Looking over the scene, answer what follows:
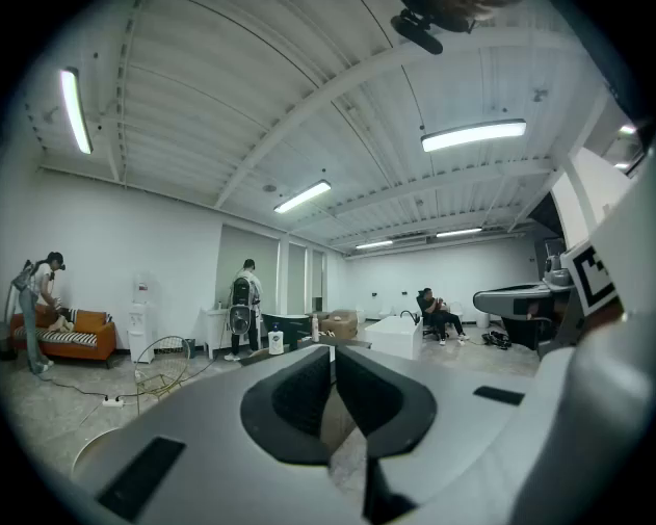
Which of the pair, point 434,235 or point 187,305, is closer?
point 187,305

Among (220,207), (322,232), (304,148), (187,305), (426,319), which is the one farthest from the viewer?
(322,232)

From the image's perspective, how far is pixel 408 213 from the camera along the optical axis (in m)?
3.274

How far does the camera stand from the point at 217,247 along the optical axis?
8.873ft

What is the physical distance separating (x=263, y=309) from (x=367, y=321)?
350.3 cm

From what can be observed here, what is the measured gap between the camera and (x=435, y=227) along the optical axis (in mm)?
3321

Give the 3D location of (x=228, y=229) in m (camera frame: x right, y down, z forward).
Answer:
(-2.129, -0.718, 2.980)

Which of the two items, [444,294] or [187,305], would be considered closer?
[187,305]

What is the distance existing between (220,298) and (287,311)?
1.733m

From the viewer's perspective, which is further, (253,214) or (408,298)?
(408,298)

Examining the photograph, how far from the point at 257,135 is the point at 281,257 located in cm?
286.4

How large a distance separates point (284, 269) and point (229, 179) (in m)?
2.418

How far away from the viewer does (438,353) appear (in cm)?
215.9

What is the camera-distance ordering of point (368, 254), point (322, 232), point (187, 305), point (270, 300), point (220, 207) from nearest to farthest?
point (187, 305) < point (220, 207) < point (270, 300) < point (322, 232) < point (368, 254)

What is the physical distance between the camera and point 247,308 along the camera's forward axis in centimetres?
222.5

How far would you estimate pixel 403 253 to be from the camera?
4887mm

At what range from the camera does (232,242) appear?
3037 mm

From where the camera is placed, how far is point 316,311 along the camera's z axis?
4.917m

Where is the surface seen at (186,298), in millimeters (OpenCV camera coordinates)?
(-2446, 623, 2122)

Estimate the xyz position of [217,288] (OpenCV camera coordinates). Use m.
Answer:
(-2.147, 0.502, 2.659)

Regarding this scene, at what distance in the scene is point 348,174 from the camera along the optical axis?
7.113 ft

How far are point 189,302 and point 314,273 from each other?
3459 mm

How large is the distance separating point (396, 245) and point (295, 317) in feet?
12.015
